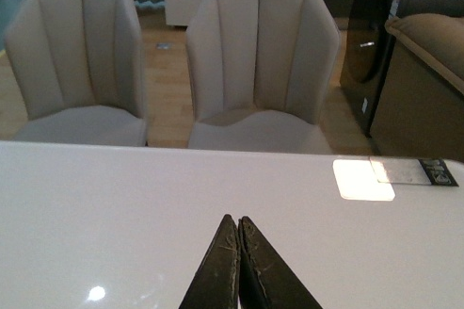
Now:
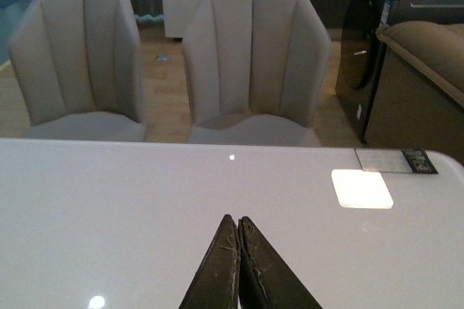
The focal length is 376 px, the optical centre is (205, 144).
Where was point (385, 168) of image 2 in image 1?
[402, 179]
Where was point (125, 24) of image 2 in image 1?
[126, 15]
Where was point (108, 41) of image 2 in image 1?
[108, 34]
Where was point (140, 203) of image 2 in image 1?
[142, 214]
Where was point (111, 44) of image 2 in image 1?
[111, 37]
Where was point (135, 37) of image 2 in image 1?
[135, 29]
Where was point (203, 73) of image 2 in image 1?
[207, 68]
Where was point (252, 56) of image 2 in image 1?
[258, 51]
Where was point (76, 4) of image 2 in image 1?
out of view
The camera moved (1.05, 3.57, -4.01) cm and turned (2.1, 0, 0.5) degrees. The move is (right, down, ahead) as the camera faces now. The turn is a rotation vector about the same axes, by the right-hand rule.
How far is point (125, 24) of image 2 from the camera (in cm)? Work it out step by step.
In image 1: (126, 15)
Lens distortion: small
With the camera's turn undone = (126, 15) rotated by (-2.1, 0, -0.5) degrees = (126, 31)
Disparity in y = 31 − 24 = 7 px, too small to triangulate
Depth by eye ≈ 119.1 cm
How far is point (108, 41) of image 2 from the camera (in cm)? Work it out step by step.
In image 1: (108, 34)
Lens distortion: small
With the camera's turn undone = (108, 34) rotated by (-2.1, 0, -0.5) degrees = (108, 50)
Disparity in y = 50 − 41 = 9 px, too small to triangulate
Depth by eye ≈ 124.4 cm
